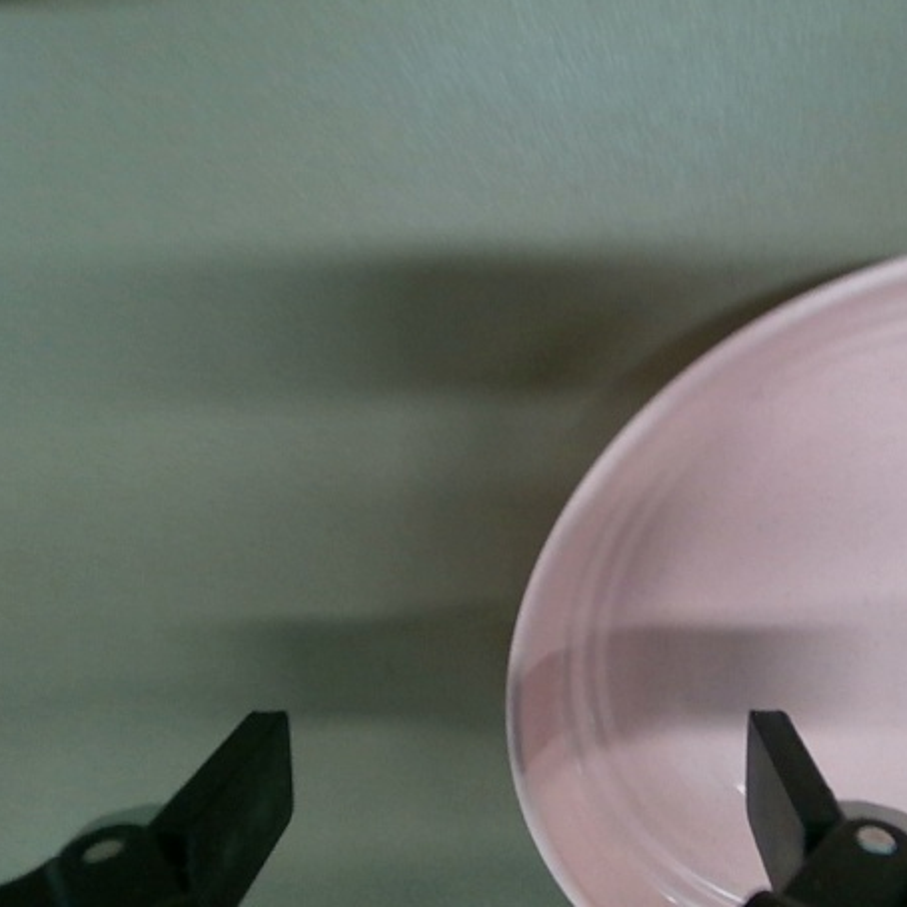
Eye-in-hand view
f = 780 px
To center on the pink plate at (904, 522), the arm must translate right.
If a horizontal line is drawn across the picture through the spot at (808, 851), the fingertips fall above it.
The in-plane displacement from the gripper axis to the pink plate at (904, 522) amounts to 3.3 in right and 1.7 in up.
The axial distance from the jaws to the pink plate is 0.4 in.
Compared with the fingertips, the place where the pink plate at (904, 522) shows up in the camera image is higher.
